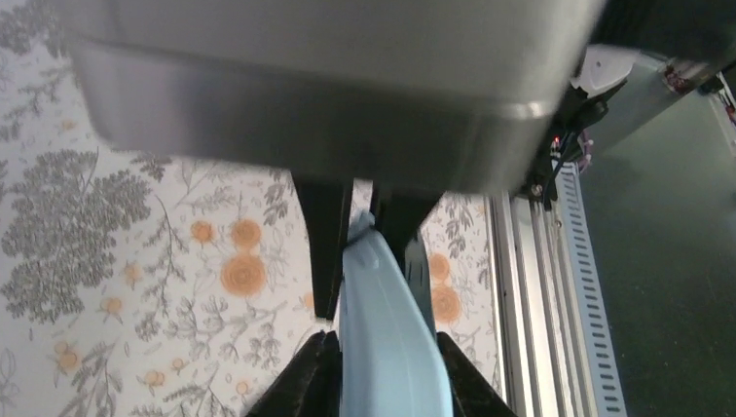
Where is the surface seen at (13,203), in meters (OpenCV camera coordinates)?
(-0.295, -0.004, 0.349)

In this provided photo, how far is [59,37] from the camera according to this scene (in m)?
0.42

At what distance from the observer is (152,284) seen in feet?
1.17

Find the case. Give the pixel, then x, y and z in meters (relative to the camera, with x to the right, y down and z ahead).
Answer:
(389,351), at (0.004, 0.025, 0.074)

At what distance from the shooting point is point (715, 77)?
2.702 ft

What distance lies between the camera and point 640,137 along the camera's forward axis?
67.6 centimetres

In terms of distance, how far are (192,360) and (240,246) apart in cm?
10.5

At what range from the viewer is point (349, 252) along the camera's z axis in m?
0.11

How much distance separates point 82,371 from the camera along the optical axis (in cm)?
31.6

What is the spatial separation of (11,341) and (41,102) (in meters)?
0.22

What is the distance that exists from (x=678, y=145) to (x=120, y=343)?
2.753 feet

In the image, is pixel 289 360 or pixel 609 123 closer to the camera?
pixel 289 360

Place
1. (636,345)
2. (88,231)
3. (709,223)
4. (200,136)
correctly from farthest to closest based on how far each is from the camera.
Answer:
(709,223) → (636,345) → (88,231) → (200,136)

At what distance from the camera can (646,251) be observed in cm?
56.5

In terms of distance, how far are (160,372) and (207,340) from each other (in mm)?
41

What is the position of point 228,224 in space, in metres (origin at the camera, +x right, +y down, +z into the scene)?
(-0.133, 0.015, 0.401)

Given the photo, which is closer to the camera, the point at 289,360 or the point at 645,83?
the point at 289,360

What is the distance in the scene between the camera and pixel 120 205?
37.6 cm
